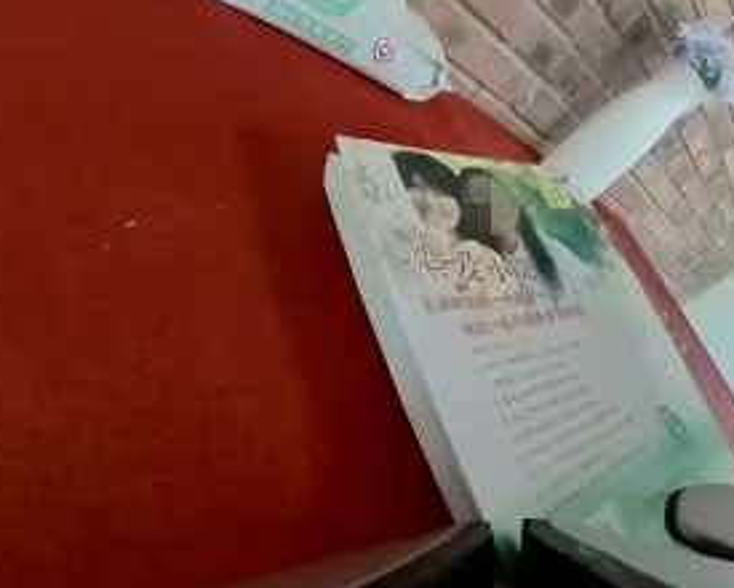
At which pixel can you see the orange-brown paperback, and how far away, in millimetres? not in this picture
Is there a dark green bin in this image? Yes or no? no
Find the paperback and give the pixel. (535, 348)
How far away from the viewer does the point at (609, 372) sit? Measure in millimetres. 132 millimetres
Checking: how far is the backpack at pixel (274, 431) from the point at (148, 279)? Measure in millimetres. not found
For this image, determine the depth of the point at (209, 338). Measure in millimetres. 119 millimetres
